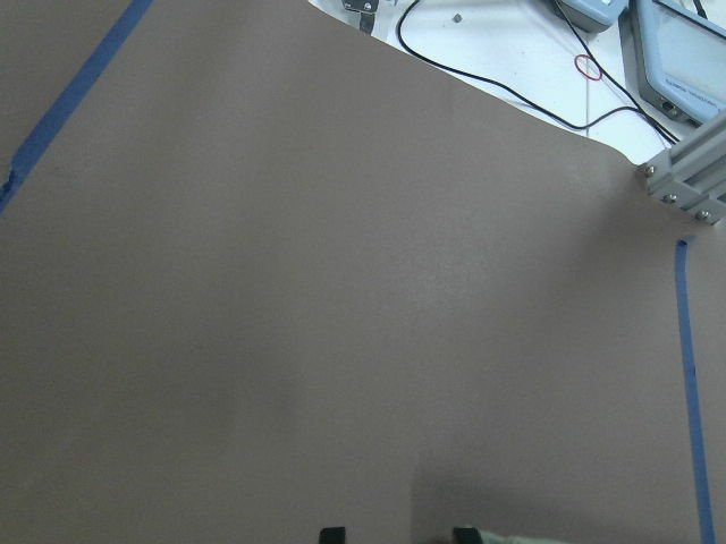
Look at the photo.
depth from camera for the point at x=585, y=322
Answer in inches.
12.9 in.
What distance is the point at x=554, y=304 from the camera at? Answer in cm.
32.5 cm.
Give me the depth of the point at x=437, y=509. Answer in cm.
24.3 cm.
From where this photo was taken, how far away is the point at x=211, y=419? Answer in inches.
8.9 in.
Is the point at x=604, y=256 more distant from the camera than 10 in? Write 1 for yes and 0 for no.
1
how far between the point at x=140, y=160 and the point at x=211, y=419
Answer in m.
0.136 m.
